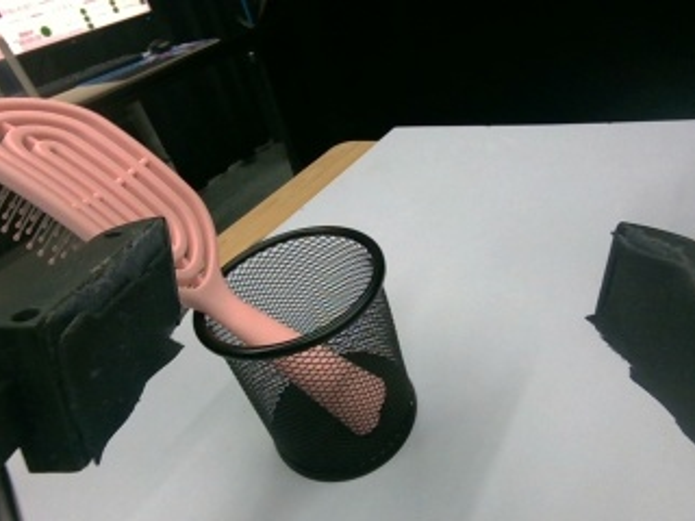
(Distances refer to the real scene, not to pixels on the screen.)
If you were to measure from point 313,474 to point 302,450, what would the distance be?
0.02 metres

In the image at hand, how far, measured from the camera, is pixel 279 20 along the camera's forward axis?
1308 mm

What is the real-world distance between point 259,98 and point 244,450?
95.85 inches

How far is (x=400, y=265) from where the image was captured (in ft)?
1.21

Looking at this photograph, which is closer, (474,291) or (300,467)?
(300,467)

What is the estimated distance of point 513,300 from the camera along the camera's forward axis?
305 mm

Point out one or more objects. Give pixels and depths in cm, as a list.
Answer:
- brush (77,181): 18.7 cm
- cup (313,352): 18.7 cm

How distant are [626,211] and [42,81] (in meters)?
1.66

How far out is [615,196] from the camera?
365 mm

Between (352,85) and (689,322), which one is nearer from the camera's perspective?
(689,322)

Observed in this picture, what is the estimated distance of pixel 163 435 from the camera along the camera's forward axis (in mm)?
292

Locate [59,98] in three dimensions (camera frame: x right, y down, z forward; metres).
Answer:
(-0.735, -0.414, 1.198)

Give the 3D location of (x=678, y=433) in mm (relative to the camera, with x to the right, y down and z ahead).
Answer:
(150, 78, 209)

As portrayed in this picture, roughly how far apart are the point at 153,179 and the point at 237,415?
0.15 meters

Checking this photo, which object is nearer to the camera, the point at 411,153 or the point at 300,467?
the point at 300,467

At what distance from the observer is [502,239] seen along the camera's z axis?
0.36 m

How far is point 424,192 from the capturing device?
451 millimetres

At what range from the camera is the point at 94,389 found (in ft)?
0.23
